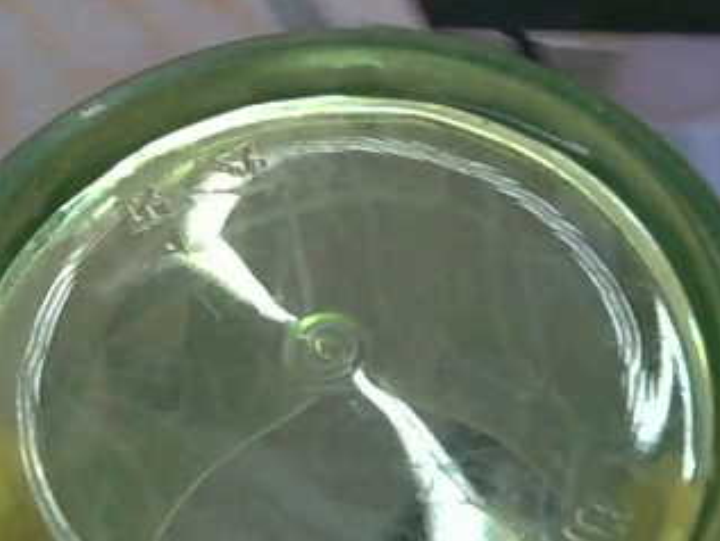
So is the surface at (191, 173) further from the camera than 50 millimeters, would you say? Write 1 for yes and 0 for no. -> 1
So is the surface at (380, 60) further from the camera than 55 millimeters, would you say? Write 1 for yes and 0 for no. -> 1
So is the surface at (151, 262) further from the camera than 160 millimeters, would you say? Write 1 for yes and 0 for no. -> 0
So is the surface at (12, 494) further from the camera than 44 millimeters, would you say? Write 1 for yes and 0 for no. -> 1
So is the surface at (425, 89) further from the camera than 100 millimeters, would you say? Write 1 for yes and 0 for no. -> 0
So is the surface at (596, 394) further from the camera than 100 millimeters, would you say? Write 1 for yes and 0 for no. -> 0
